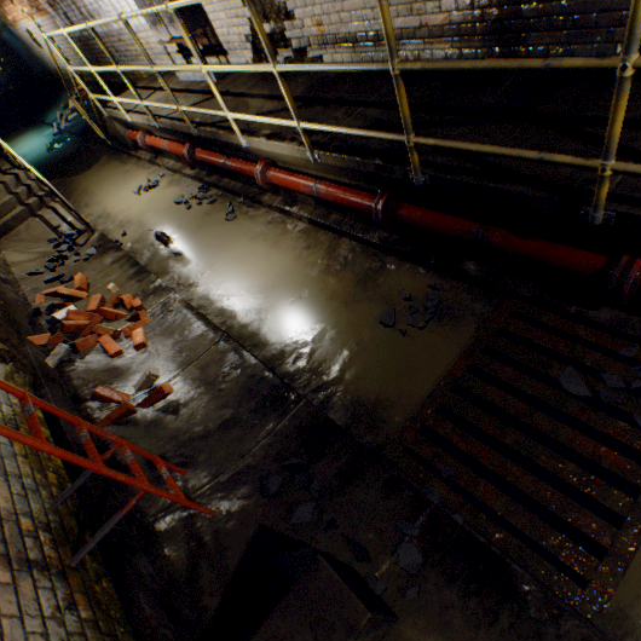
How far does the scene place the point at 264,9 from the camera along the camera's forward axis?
16.0 feet

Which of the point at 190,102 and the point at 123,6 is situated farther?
the point at 123,6

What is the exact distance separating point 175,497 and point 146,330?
2.52 m

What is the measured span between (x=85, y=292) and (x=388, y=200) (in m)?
4.06

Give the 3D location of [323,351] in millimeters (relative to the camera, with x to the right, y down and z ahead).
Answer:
(39, 287, 3475)

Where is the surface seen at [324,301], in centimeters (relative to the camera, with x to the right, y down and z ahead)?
(6, -17, 386)

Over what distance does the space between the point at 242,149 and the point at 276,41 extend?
1.43 metres

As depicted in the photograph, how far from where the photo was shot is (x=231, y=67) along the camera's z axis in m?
3.65

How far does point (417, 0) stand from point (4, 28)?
59.6ft

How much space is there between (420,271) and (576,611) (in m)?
2.68

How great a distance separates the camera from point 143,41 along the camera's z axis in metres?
7.87

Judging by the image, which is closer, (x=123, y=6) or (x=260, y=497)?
(x=260, y=497)

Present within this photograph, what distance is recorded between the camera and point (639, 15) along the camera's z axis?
1.42 meters

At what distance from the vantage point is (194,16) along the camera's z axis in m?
5.88

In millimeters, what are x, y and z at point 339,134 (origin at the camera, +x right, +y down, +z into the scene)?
(192, -1732, 3723)

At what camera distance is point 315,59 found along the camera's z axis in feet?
15.8

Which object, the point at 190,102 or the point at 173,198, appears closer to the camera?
the point at 190,102

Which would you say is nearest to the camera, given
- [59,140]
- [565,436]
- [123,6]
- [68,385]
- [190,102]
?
[565,436]

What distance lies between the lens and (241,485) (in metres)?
2.71

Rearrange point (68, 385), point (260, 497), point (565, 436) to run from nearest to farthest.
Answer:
point (565, 436)
point (260, 497)
point (68, 385)

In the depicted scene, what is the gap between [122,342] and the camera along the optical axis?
4.30 m

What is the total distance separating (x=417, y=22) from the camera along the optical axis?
11.8ft

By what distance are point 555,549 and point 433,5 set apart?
4192 millimetres
